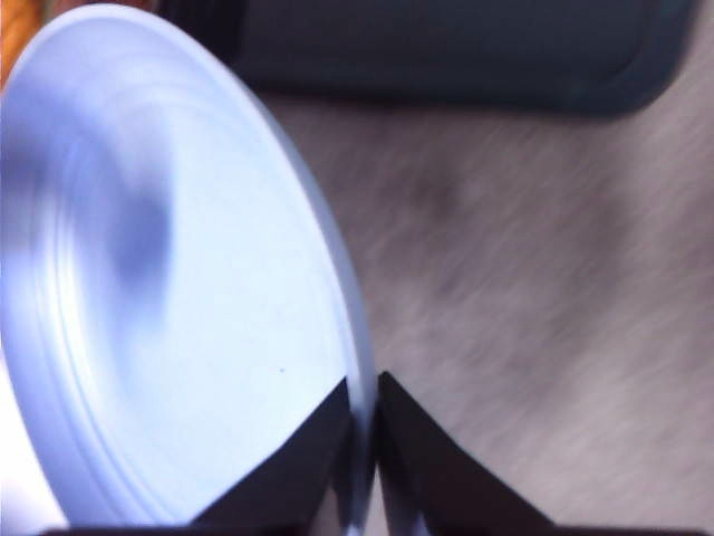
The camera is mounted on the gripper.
<question>What depth does the camera see the spot at pixel 355,42 at?</question>
<answer>0.23 meters</answer>
<question>What depth does the camera see the spot at pixel 529,405 at?</question>
<answer>0.19 meters</answer>
<question>What depth does the camera see the spot at pixel 60,47 at?</question>
<answer>0.14 meters</answer>
<question>What depth does the camera see the spot at pixel 137,24 at?</question>
<answer>0.12 meters</answer>
